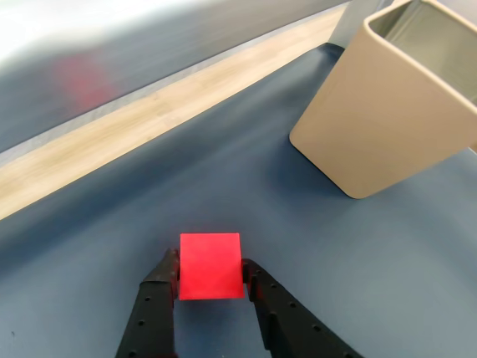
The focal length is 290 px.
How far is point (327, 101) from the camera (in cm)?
19.4
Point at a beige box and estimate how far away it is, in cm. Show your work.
Pixel: (392, 112)
Edges: (338, 62), (465, 146)
Apparent span = √((465 - 338)² + (146 - 62)²) = 152 px
Actual span ≈ 8.1 cm
Distance = focal length · actual span / apparent span = 290 · 8.1 / 152 = 15.5 cm
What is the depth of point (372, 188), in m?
0.21
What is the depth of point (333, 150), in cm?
21.4
